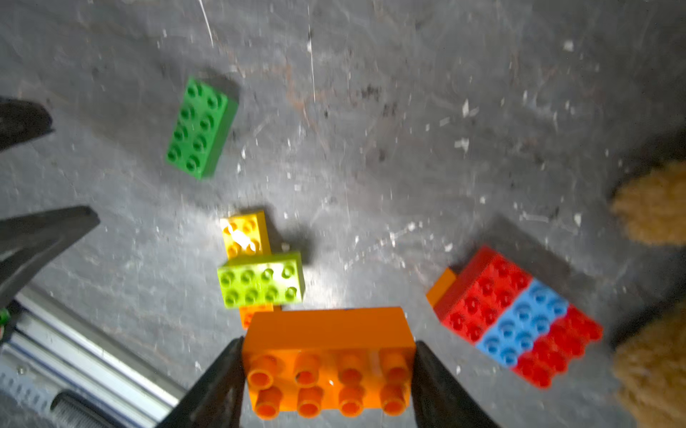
Question: To push the orange brick located at (x=334, y=358) toward the green brick located at (x=208, y=109), which side of the orange brick located at (x=334, y=358) does my hand go on, right or left, from the camera's view? Answer in JSON.
Answer: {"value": "right"}

Question: Reading across the image the way English is read, which one comes later, the orange brick located at (x=334, y=358) or the green brick located at (x=208, y=109)? Answer in JSON.
Answer: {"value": "the orange brick"}

Question: If the green brick located at (x=208, y=109) were perfectly sharp in this shot, would any blur on the orange brick located at (x=334, y=358) come from it being in front of the focus or behind the focus? Answer in JSON.
Answer: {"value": "in front of the focus"}

